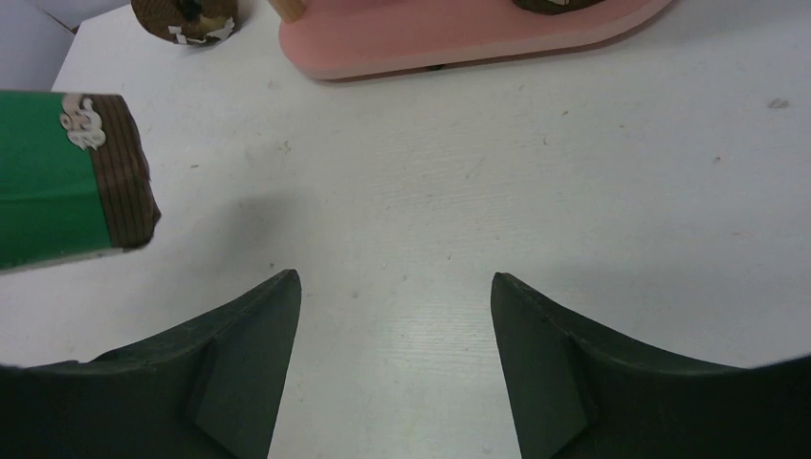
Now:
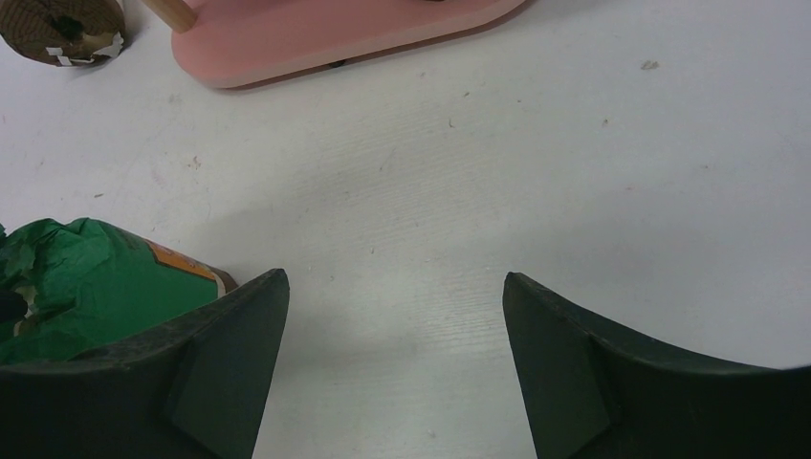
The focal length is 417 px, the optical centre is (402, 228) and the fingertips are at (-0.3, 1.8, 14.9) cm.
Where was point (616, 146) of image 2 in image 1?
[725, 187]
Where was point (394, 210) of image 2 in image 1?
[476, 220]
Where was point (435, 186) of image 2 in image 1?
[521, 202]
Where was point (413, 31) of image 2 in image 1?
[519, 42]
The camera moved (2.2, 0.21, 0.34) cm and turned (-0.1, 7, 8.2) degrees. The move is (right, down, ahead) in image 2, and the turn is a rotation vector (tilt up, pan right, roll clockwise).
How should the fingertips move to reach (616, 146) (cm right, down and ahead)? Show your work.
Match in image 1: (725, 187)
Lens distortion: small, but the parallax is too slight for a reliable depth
Estimated depth: about 28.2 cm
Right of the camera = (x - centre x) * depth / focal length = (616 - 402) * 28.2 / 417 = 14.5 cm
Down from the camera = (y - centre y) * depth / focal length = (146 - 228) * 28.2 / 417 = -5.5 cm
Offset = (right, down, depth) - fingertips = (14.5, -5.5, 28.2) - (-0.3, 1.8, 14.9) = (14.8, -7.3, 13.3) cm
Would the fingertips close on that exact spot? no
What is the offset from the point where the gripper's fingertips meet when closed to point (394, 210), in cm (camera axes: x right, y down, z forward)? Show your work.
Match in image 1: (476, 220)
Lens distortion: small
Corrected for the turn = (476, 220) rotated by (0.1, -7, -8.2) degrees = (423, 213)
Disparity in x = 423 - 394 = 29 px
Pixels from centre = 423 - 402 = 21 px
Depth = (focal length * move right - pixels from centre * move ahead) / disparity = (417 * 2.2 - 21 * 0.34) / 29 = (917.4 - 7.14) / 29 = 910.26 / 29 = 31.4 cm
Right of the camera = (x - centre x) * depth / focal length = (394 - 402) * 31.4 / 417 = -0.6 cm
Down from the camera = (y - centre y) * depth / focal length = (210 - 228) * 31.4 / 417 = -1.4 cm
Offset = (right, down, depth) - fingertips = (-0.6, -1.4, 31.4) - (-0.3, 1.8, 14.9) = (-0.3, -3.2, 16.5) cm
Would the fingertips close on that exact spot? no
